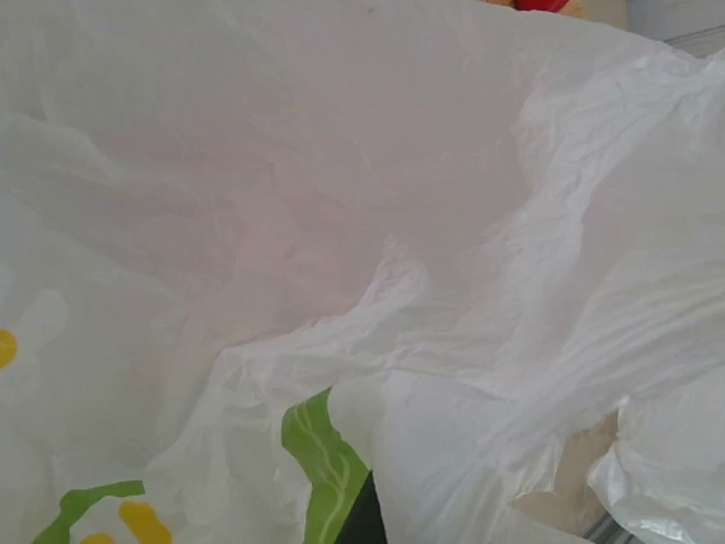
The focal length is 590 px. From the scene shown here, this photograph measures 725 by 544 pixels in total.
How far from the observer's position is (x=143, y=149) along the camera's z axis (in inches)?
8.65

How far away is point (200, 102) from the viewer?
0.708 ft

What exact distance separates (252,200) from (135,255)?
0.047 meters

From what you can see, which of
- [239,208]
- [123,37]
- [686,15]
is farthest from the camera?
[686,15]

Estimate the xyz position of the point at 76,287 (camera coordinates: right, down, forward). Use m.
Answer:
(-0.100, 0.005, 0.214)

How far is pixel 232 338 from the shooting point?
0.232 meters

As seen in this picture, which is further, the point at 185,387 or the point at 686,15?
the point at 686,15

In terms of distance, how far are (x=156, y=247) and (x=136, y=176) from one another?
0.027m

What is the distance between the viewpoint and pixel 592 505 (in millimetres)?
587

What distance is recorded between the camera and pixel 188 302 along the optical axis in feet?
0.766

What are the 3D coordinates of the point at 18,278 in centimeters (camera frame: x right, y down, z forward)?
(-11.5, 0.2, 20.4)

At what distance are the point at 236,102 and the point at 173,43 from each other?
1.13 inches

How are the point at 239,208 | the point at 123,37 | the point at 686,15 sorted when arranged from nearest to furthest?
1. the point at 123,37
2. the point at 239,208
3. the point at 686,15

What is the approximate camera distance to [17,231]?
0.678ft

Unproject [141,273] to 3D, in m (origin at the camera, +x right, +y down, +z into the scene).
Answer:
(-0.082, 0.001, 0.225)

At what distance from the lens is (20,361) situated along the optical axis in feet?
0.655

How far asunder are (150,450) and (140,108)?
0.123 metres

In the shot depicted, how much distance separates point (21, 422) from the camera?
0.201m

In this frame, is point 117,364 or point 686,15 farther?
point 686,15

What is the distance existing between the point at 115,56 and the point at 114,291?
0.270 ft

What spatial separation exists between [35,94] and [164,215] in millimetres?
58

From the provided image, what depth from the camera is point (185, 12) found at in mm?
211
